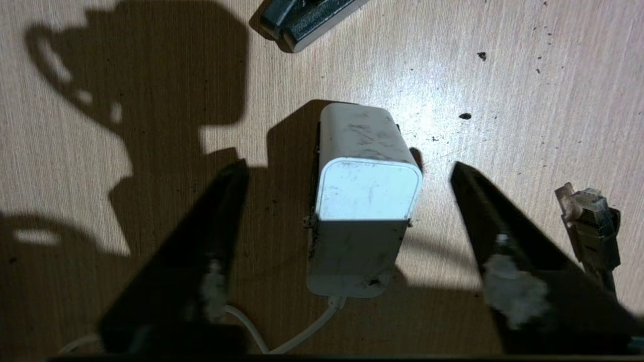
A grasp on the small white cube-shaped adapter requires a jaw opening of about 3 centimetres.
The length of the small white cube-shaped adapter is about 7 centimetres.
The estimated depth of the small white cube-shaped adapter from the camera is 9 centimetres.
